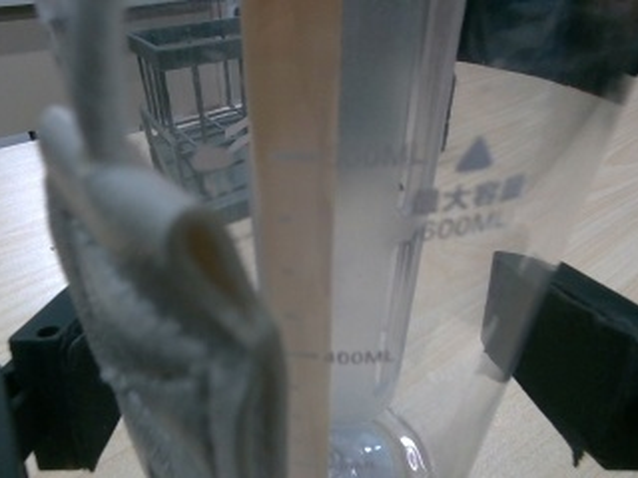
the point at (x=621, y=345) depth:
7cm
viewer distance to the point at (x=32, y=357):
6cm
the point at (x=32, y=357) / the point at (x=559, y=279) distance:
9cm
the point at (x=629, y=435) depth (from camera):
7cm
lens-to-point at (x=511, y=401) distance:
16cm
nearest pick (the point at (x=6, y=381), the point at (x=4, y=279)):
the point at (x=6, y=381)
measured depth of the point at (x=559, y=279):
8cm
